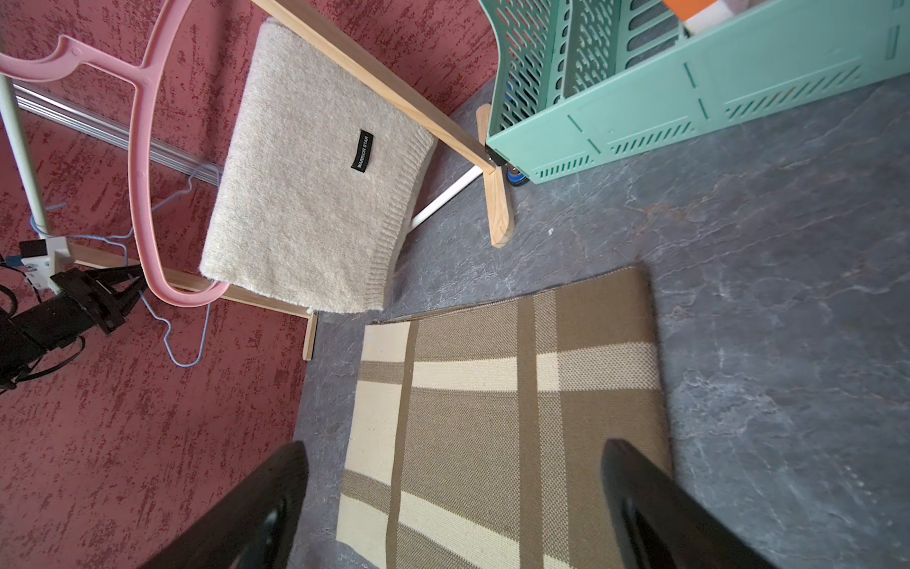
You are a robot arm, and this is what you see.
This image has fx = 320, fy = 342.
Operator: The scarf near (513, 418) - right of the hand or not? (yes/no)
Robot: Yes.
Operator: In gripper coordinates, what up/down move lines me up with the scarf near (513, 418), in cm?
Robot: Down: 16.0 centimeters.
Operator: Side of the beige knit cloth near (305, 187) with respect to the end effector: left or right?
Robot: Left.
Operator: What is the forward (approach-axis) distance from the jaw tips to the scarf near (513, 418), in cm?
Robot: 15.6 centimeters.
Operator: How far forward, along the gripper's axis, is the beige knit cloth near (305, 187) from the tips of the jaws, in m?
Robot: 0.332 meters.
